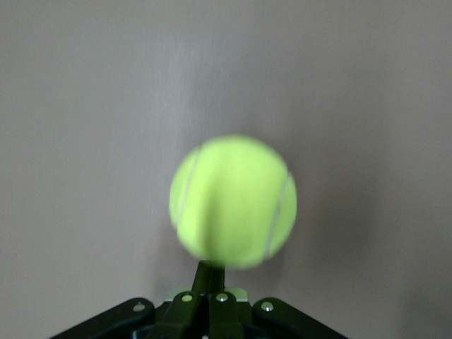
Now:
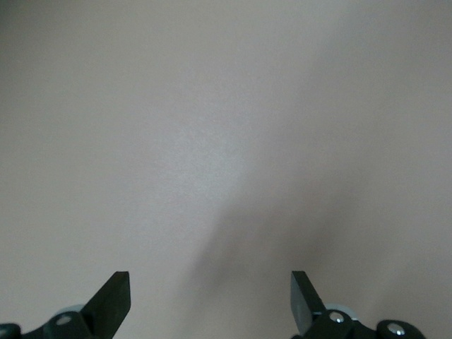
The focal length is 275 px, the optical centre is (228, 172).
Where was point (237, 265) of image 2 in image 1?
hidden
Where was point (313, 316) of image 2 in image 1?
on the gripper
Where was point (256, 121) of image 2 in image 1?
out of view
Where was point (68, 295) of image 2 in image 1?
out of view
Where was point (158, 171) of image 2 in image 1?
[47, 99]
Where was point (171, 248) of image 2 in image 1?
[122, 217]
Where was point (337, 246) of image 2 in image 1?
[392, 108]
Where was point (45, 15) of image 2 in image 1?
out of view
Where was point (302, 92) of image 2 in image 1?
out of view
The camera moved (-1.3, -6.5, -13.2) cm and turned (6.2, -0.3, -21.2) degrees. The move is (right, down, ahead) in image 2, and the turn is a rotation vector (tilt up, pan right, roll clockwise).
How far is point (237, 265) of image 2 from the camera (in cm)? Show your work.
Match in image 1: hidden, so can't triangulate
Depth ≈ 30.3 cm
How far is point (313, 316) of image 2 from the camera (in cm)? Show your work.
Match in image 1: it moves with the camera, so can't triangulate
Depth ≈ 11.1 cm
